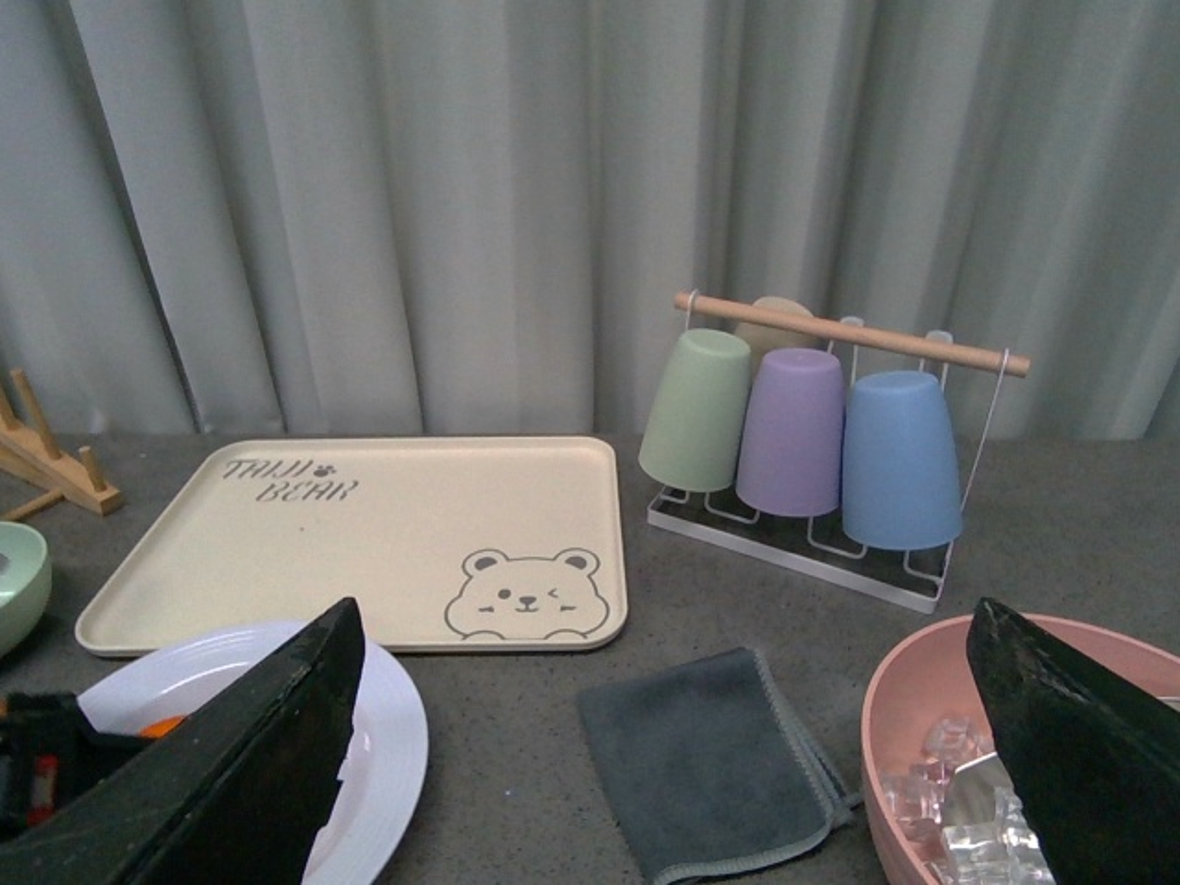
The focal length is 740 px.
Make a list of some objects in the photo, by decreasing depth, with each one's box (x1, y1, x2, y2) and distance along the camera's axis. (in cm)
wooden dish rack: [0, 369, 124, 522], 64.6 cm
beige bear tray: [76, 437, 627, 656], 59.8 cm
cup drying rack: [647, 291, 1031, 614], 57.6 cm
beige cup: [734, 297, 819, 376], 55.8 cm
green cup: [638, 328, 752, 492], 55.5 cm
light green bowl: [0, 522, 52, 656], 52.2 cm
purple cup: [736, 348, 844, 516], 51.5 cm
blue cup: [843, 371, 962, 551], 48.1 cm
dark gray cloth: [577, 649, 859, 885], 40.9 cm
white plate: [79, 621, 428, 885], 38.8 cm
clear plastic ice cube: [879, 774, 940, 841], 35.6 cm

